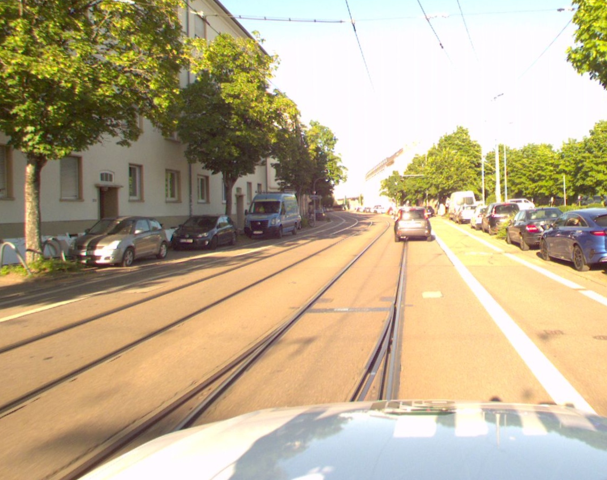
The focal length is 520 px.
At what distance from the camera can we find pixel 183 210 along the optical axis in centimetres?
2971

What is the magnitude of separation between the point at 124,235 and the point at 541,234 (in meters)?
13.3

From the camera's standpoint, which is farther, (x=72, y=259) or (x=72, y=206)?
(x=72, y=206)

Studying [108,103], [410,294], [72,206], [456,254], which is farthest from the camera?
[72,206]

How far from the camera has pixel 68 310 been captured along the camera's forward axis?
947 cm

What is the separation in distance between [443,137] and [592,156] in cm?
1953

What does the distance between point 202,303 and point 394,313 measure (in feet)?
11.1

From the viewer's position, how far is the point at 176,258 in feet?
66.0

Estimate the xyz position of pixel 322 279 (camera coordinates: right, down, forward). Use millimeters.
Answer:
(533, 846, 11577)

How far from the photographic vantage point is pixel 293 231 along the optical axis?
109 feet

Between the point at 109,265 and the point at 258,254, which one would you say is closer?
the point at 109,265

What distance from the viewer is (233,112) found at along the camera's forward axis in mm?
25064

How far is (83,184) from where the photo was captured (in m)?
21.4

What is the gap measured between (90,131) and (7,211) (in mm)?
5086

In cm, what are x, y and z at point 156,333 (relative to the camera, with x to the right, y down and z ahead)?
(-180, 117, 731)

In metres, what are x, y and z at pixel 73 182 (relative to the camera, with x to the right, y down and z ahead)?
(-8.15, -2.18, 21.10)

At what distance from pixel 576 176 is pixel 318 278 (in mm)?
67396

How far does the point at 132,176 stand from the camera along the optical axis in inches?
1008

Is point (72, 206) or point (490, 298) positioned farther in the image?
point (72, 206)

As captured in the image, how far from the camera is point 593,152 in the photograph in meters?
63.2

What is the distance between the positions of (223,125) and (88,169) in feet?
25.1

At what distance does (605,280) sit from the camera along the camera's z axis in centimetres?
954

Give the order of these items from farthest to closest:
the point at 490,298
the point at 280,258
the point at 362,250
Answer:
the point at 362,250 > the point at 280,258 > the point at 490,298
